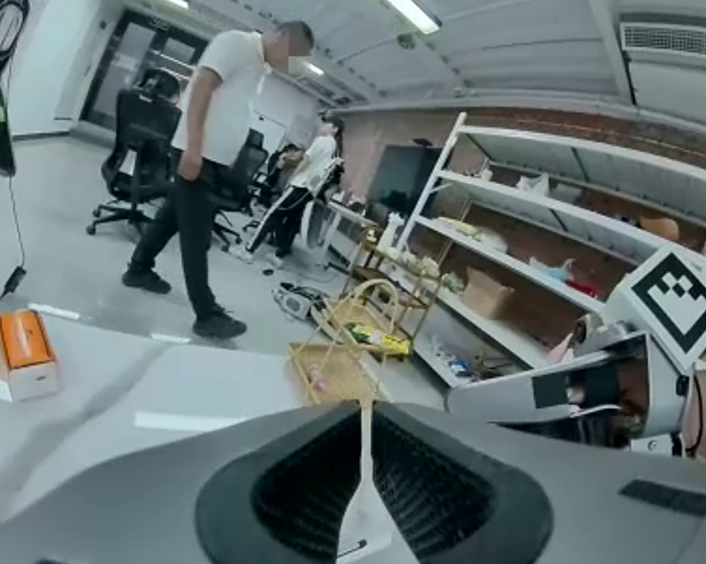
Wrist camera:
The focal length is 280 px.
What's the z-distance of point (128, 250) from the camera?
164.3 cm
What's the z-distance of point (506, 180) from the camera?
222.8 cm
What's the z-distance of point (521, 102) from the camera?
215.6 cm
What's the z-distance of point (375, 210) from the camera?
314.7 cm
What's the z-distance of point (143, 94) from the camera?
132.0 cm
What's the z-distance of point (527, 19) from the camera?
148.3 cm
